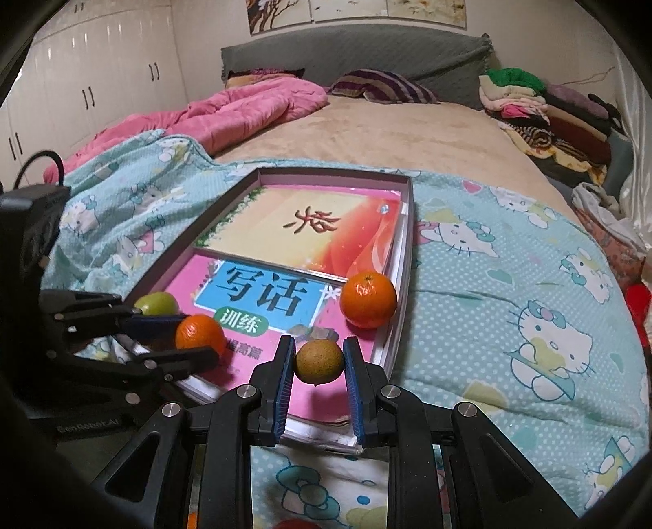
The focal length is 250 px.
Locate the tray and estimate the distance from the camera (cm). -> (410, 228), 22.2 cm
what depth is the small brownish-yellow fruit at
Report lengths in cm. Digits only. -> 10.7
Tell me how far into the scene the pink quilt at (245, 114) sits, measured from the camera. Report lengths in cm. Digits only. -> 62.2
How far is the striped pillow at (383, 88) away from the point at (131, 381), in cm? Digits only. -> 146.1
